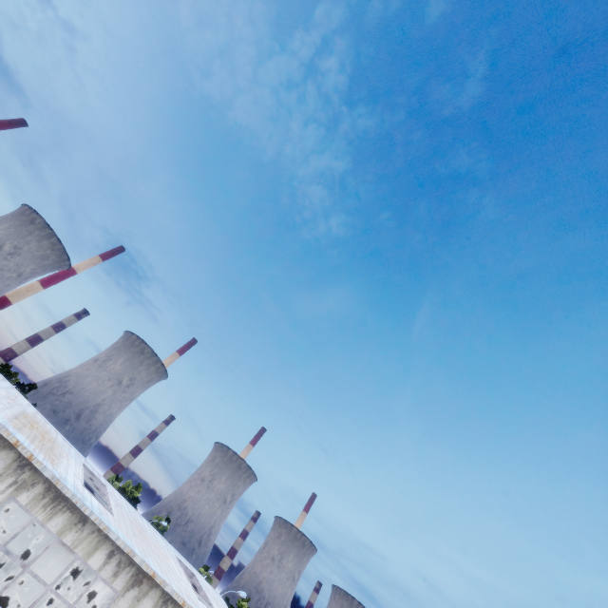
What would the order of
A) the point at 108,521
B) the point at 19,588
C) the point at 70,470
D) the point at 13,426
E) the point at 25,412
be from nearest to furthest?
the point at 13,426
the point at 108,521
the point at 70,470
the point at 25,412
the point at 19,588

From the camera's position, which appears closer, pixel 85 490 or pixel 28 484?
pixel 28 484

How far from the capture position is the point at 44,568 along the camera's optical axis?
2152 centimetres

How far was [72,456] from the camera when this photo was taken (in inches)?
623

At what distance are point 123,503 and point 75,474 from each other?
578cm

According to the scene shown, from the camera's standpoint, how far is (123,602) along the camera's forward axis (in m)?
11.7

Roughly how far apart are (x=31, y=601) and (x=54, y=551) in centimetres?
277

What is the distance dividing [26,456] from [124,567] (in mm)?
5868

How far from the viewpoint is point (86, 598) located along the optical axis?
2253cm

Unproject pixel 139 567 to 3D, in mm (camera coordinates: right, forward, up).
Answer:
(-6655, 12273, -10643)

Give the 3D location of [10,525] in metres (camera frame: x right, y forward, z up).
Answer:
(-20.23, 20.98, -15.31)

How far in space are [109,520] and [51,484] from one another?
2.90 m

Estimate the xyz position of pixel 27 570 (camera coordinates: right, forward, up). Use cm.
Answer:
(-945, 1038, -909)

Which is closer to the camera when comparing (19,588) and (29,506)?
(29,506)

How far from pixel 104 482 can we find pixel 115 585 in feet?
23.8

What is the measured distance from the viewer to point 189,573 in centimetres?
1850

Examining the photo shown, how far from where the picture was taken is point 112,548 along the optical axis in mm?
11891

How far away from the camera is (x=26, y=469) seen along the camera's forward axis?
35.7 feet

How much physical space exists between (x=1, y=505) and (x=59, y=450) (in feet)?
14.0

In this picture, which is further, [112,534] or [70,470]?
[70,470]

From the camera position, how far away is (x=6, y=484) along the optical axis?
10.5 m

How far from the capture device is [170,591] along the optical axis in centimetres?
1242

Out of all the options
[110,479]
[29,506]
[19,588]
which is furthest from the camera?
[110,479]
